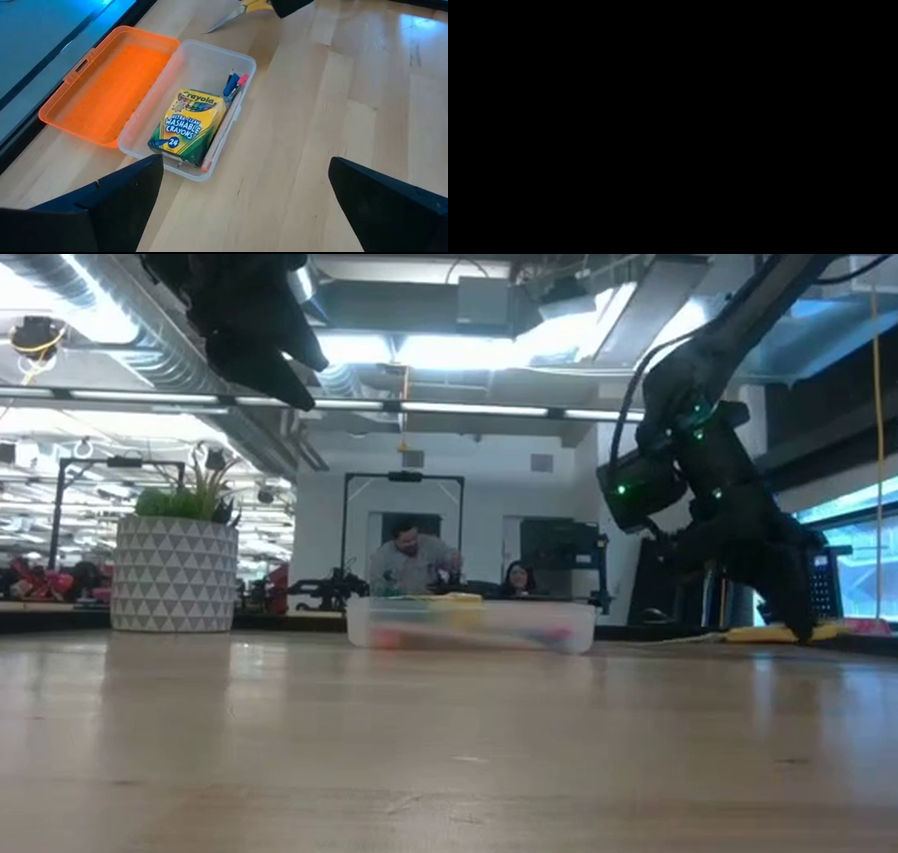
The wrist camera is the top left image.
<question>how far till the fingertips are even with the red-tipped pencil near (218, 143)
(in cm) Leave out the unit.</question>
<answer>18.8</answer>
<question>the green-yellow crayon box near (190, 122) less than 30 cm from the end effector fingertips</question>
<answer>yes</answer>
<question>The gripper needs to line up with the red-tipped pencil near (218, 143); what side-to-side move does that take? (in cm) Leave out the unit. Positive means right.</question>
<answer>-2.2</answer>
